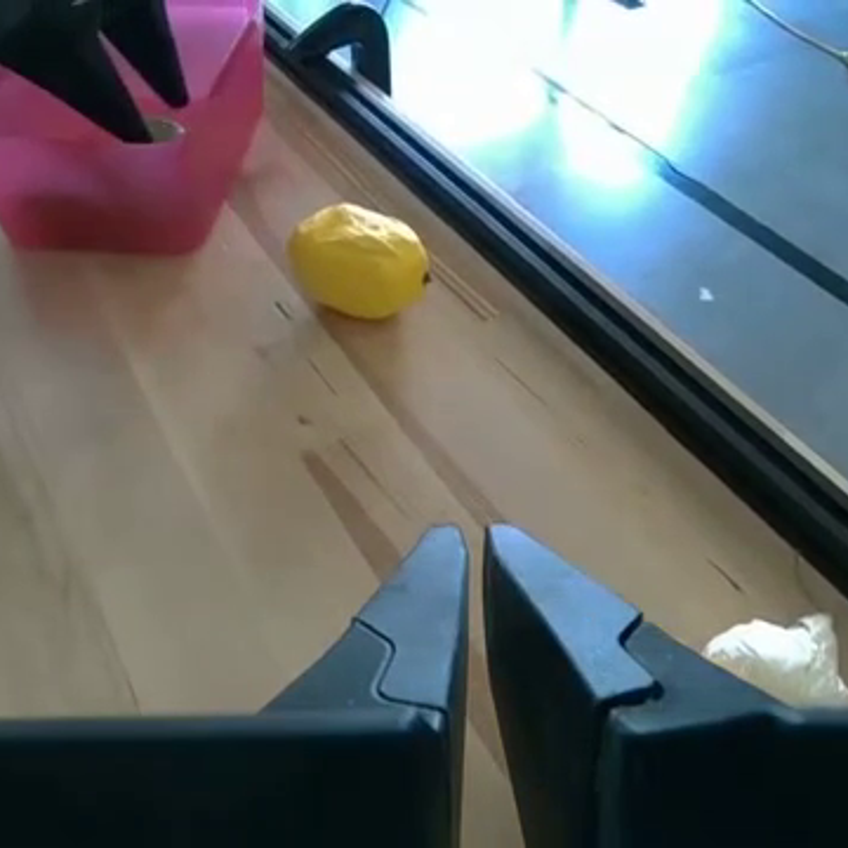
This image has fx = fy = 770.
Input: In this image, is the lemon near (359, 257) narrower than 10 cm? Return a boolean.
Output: True
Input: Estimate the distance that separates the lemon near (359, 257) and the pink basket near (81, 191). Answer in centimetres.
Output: 14.7 cm.
